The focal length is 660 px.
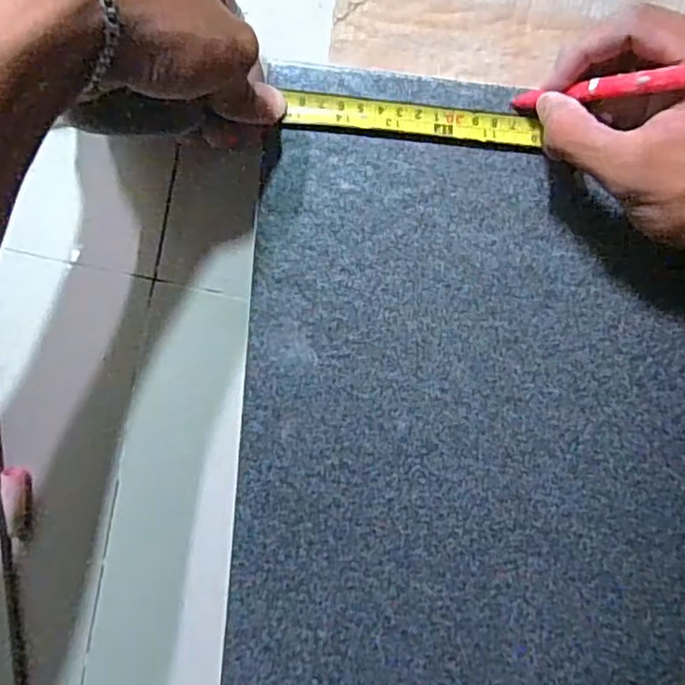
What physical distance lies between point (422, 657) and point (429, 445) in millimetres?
125

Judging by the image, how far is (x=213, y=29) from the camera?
0.838 ft

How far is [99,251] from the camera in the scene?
37.1cm

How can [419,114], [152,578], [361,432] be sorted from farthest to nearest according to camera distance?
[152,578]
[361,432]
[419,114]

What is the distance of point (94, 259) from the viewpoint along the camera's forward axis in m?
0.37

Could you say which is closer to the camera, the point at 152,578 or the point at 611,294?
the point at 611,294

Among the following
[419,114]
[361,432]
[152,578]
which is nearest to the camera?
[419,114]

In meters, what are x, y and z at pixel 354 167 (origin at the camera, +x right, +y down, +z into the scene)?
(0.007, -0.092, 0.341)

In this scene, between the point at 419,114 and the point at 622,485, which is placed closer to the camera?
the point at 419,114

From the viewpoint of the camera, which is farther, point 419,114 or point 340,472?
point 340,472

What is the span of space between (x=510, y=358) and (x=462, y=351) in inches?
1.06

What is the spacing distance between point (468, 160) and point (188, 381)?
0.20 metres

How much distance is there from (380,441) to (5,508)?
0.681ft

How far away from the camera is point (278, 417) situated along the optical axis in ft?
1.22

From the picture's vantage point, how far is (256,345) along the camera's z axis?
36.3 cm

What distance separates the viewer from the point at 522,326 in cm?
35.5

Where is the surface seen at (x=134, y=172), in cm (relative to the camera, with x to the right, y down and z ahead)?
(-11.0, -9.2, 35.8)

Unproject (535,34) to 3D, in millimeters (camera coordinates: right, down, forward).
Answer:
(102, -162, 326)

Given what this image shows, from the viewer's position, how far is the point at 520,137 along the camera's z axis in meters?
0.33

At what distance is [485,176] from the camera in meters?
0.34

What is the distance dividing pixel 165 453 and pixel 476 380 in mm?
180

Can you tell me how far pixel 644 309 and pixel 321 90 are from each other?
0.21 metres

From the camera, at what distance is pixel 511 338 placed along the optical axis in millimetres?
357
